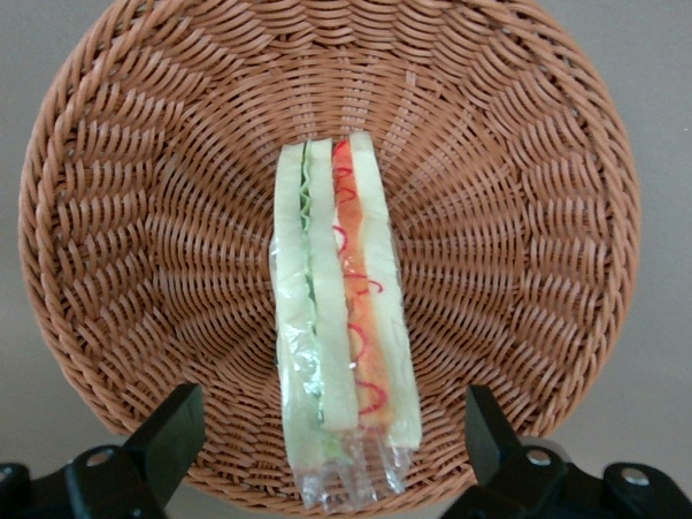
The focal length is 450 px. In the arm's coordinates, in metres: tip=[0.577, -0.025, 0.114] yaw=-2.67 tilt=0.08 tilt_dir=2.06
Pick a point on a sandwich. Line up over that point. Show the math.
Sandwich: at (339, 323)
Spot straight below the gripper: (337, 391)
Offset right in the image ~ 0.002 m
Offset up in the image ~ 0.023 m
Image right, in the arm's axes = (cos(yaw), sin(yaw)) = (cos(-2.67), sin(-2.67)) = (-0.891, -0.454)
Image up, in the arm's axes = (-sin(yaw), cos(yaw)) = (0.454, -0.891)
Move = offset right * image right + offset up * image up = 0.002 * (-0.891, -0.454) + 0.023 * (0.454, -0.891) = (0.009, -0.021) m
New position = tip + move = (0.577, -0.025) + (0.009, -0.021) = (0.586, -0.046) m
Distance to move = sqrt(0.009**2 + (-0.021)**2) = 0.023 m
Lined up before moving (within 0.02 m)? 0.023 >= 0.02, so no
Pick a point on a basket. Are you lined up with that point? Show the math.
Basket: at (138, 196)
Spot straight below the gripper: (337, 391)
Offset right in the image ~ -0.114 m
Offset up in the image ~ 0.061 m
Image right, in the arm's axes = (cos(yaw), sin(yaw)) = (cos(-2.67), sin(-2.67)) = (-0.891, -0.454)
Image up, in the arm's axes = (-sin(yaw), cos(yaw)) = (0.454, -0.891)
Move = offset right * image right + offset up * image up = -0.114 * (-0.891, -0.454) + 0.061 * (0.454, -0.891) = (0.129, -0.003) m
New position = tip + move = (0.577, -0.025) + (0.129, -0.003) = (0.706, -0.028) m
Distance to move = sqrt(0.129**2 + (-0.003)**2) = 0.129 m
Lined up (within 0.02 m)? 0.129 >= 0.02, so no
